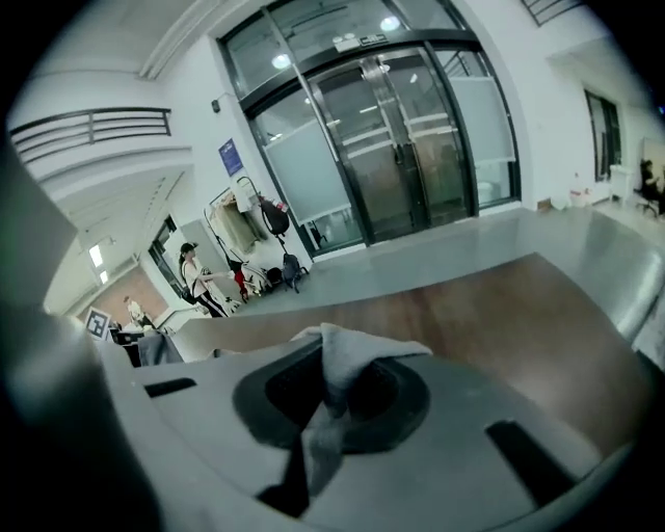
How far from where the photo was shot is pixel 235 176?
175.2 cm

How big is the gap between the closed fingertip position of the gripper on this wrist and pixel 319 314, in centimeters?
19.8

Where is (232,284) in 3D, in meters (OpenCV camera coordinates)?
(-1.909, 0.447, 2.599)

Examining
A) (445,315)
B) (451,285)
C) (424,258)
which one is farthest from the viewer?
(424,258)

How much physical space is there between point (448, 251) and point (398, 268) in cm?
57.5

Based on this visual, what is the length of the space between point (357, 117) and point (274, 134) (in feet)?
3.683

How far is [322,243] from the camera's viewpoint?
250.5 cm

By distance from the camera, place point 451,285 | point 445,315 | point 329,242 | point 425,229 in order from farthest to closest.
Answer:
point 329,242, point 425,229, point 451,285, point 445,315

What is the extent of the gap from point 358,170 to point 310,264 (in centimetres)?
153.2

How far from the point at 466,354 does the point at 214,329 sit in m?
0.590

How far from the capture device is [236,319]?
39.9cm

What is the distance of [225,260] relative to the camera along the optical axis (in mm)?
2516

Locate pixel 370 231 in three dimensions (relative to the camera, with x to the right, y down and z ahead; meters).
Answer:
(0.506, -0.414, 2.176)

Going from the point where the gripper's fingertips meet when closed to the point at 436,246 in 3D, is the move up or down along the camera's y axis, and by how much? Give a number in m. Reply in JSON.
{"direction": "up", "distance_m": 0.206}

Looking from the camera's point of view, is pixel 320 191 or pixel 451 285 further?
pixel 320 191

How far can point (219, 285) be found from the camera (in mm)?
2357

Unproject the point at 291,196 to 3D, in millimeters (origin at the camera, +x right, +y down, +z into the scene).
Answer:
(-632, -925, 2152)

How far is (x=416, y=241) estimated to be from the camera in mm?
1872

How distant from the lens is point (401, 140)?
1523 millimetres

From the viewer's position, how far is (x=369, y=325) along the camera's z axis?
0.228 meters

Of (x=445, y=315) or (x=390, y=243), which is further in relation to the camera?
(x=390, y=243)

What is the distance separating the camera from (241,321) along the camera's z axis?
1.237 feet

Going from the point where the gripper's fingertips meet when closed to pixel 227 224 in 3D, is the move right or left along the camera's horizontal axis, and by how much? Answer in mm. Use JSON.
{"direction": "left", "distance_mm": 1261}

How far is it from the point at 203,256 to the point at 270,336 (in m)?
2.809

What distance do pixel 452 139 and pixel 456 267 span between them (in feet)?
5.243

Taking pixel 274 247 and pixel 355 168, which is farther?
pixel 274 247

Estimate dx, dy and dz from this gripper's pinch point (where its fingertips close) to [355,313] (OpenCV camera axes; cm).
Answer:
(4.4, 3.9, 15.7)
